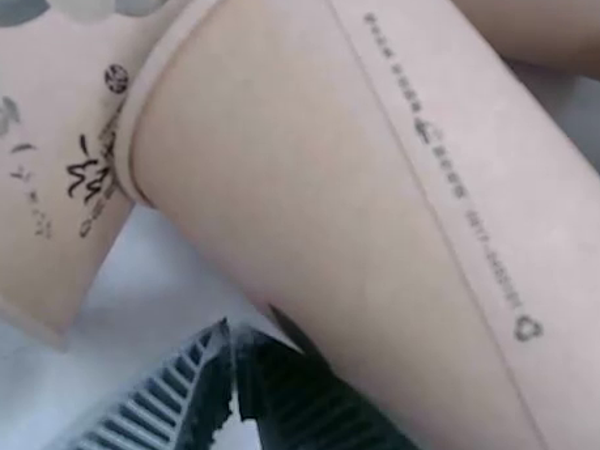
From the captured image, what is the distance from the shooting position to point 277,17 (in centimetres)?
9.9

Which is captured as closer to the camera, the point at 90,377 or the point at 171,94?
the point at 171,94

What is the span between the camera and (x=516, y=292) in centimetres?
9.4

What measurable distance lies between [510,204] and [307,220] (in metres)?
0.03

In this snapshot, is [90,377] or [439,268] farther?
[90,377]

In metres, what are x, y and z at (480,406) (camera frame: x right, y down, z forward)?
(0.029, 0.029, 0.097)

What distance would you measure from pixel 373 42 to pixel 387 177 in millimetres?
23

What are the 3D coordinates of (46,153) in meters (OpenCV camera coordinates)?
(-0.047, -0.013, 0.108)

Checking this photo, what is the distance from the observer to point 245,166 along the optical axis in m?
0.10

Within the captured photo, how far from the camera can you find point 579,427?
0.09 m

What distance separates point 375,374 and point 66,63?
8.1 cm

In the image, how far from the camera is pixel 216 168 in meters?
0.11

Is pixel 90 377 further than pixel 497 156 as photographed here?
Yes

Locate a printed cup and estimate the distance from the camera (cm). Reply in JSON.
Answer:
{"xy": [17, 130], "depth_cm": 10.4}

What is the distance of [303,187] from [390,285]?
22mm

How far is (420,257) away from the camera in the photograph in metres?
0.10

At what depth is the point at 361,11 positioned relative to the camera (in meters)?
0.10

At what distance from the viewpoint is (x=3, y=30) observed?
104mm
